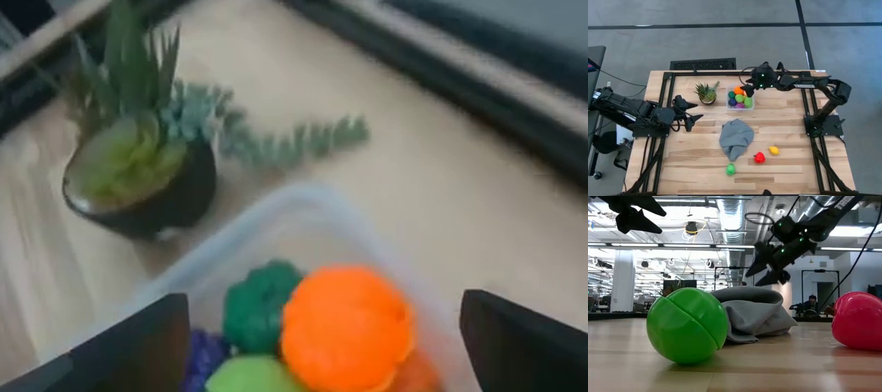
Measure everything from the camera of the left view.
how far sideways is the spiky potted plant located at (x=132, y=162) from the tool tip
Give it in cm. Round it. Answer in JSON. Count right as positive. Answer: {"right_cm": -10}
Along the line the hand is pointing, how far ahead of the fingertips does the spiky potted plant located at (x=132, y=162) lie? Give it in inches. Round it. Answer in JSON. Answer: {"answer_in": 7}
